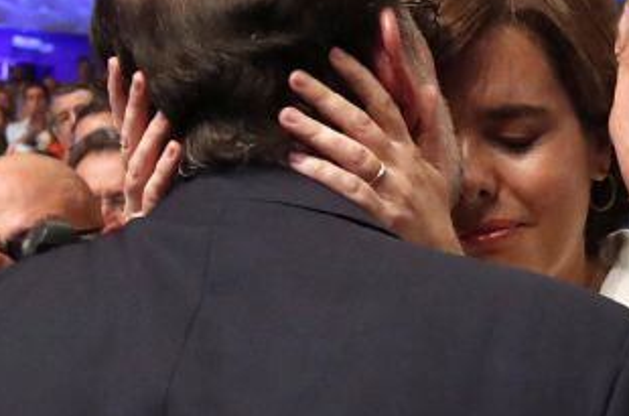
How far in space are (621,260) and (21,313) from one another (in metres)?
1.02

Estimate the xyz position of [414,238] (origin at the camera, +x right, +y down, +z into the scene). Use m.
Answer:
(0.09, 0.03, 1.40)

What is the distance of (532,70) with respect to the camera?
6.14 feet

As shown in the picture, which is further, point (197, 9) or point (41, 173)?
point (41, 173)

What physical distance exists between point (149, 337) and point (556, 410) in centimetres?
28

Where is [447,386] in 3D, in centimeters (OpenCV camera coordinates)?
(9, 12, 106)

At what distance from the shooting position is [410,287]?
1.11 metres

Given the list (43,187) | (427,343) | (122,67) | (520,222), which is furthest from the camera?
(43,187)

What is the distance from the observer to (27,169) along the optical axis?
250 cm

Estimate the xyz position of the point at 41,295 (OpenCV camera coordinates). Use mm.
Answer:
(-195, 62, 1187)

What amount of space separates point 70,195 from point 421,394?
154 centimetres

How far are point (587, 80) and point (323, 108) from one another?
0.74m

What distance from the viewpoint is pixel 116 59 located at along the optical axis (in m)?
1.33

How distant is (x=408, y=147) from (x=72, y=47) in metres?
15.2

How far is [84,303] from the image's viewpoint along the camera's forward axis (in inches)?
45.9

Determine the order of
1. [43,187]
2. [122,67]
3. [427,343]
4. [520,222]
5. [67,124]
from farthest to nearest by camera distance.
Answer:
[67,124] > [43,187] > [520,222] > [122,67] > [427,343]

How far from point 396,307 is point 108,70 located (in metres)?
0.39

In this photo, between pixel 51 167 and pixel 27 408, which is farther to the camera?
pixel 51 167

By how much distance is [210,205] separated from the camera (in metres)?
1.20

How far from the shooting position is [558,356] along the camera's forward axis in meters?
1.07

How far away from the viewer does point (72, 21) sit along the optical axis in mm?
15721

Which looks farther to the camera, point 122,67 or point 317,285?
point 122,67

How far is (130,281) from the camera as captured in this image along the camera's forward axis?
1.17 metres
